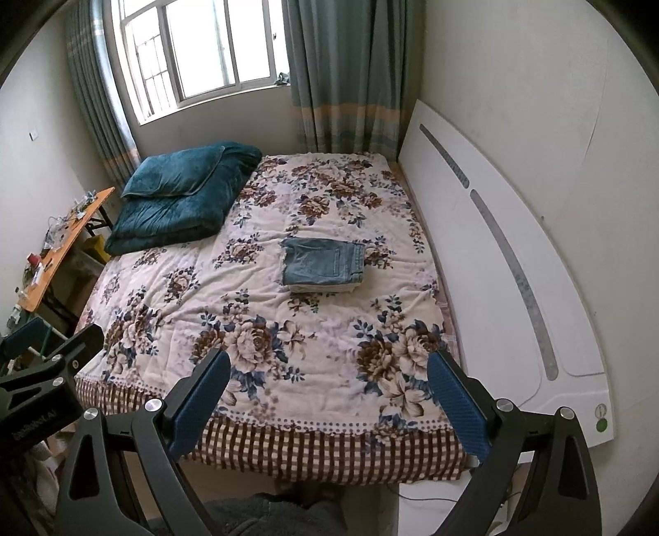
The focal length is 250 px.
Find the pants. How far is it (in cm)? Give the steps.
Position in the image: (323, 262)
Endpoints: (283, 265), (364, 265)
Apparent size = 364 − 283 = 81 px
True size ≈ 34.2 cm
Distance = focal length × true size ÷ apparent size = 250 × 34.2 ÷ 81 = 105.6 cm
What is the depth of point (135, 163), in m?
1.780
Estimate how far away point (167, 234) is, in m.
1.222
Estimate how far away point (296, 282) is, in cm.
101.1
